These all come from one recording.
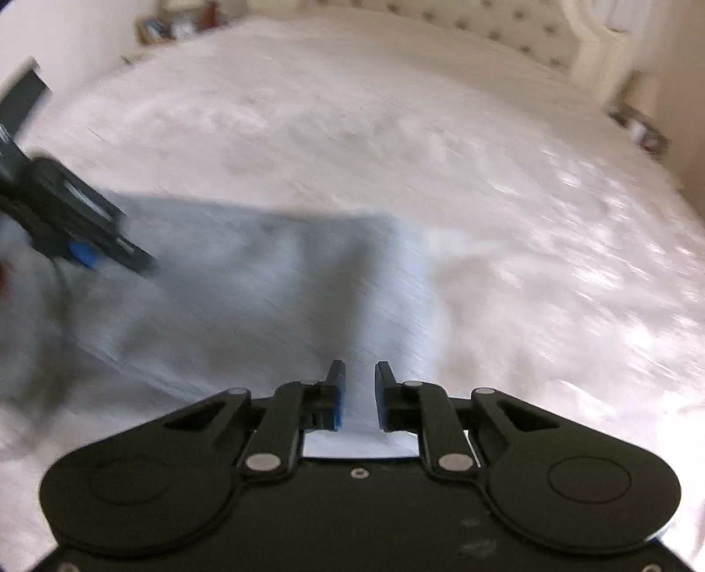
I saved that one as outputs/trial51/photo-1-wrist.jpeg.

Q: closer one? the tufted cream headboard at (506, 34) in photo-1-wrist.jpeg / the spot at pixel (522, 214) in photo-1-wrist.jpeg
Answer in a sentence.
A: The spot at pixel (522, 214) in photo-1-wrist.jpeg sits closer.
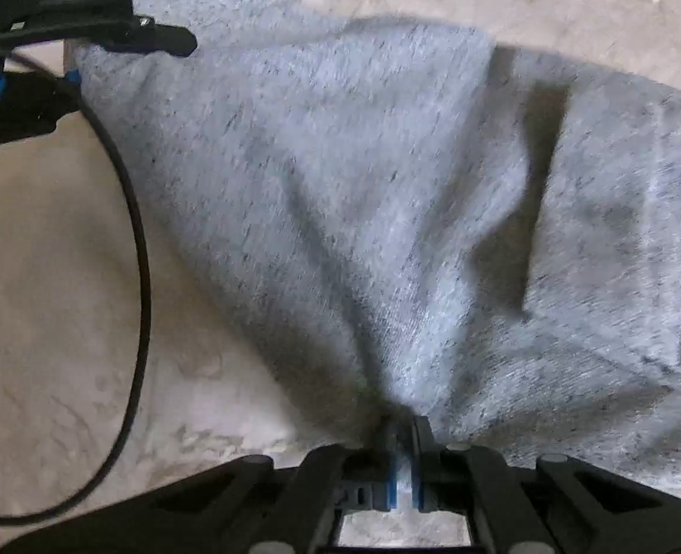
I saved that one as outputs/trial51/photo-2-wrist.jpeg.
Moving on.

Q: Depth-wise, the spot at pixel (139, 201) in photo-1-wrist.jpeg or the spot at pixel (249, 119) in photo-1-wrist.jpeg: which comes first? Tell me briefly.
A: Going with the spot at pixel (139, 201) in photo-1-wrist.jpeg.
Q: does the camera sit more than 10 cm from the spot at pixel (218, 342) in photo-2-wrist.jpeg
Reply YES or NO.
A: YES.
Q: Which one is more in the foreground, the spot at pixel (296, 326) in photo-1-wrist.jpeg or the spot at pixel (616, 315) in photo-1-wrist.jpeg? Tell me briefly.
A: The spot at pixel (296, 326) in photo-1-wrist.jpeg, it seems.
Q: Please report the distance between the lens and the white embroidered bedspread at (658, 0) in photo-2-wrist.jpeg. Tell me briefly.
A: Roughly 26.0 cm.
